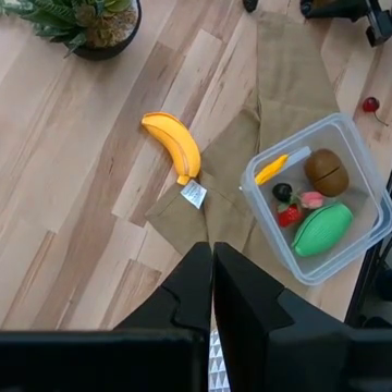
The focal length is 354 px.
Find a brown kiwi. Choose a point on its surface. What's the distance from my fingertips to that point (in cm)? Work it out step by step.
Where the fingertips would meet: at (218, 260), depth ~ 11.0 cm
Brown kiwi: at (327, 172), depth ~ 46.1 cm
Ahead = object depth - fingertip depth = 46.1 - 11.0 = 35.1 cm
Right of the fingertips ~ 17.6 cm
Down from the fingertips ~ -5.4 cm
Distance = sqrt(ahead**2 + right**2 + down**2) = sqrt(35.1**2 + 17.6**2 + (-5.4)**2) = 39.6 cm
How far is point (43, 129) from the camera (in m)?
0.41
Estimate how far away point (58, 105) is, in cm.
42.3
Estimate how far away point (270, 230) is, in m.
0.41
